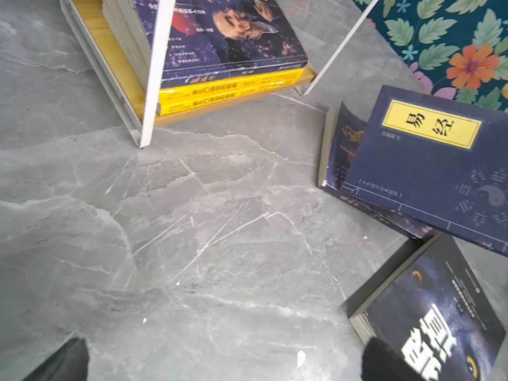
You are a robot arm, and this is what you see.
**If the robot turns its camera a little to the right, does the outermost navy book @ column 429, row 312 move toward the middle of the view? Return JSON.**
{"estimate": "yes"}

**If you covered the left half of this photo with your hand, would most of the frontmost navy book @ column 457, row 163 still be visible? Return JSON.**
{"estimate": "yes"}

